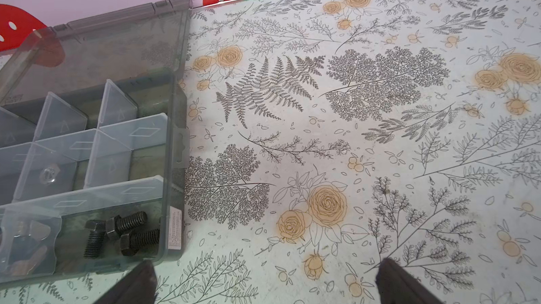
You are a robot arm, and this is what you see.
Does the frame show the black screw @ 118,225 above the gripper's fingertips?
Yes.
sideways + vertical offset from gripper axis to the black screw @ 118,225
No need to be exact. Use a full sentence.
The alignment correction needed for the black screw @ 118,225 in the gripper's frame is 15 cm left and 9 cm down.
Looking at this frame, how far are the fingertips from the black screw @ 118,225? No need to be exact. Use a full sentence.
The straight-line distance between the gripper tips and the black screw @ 118,225 is 20 cm.
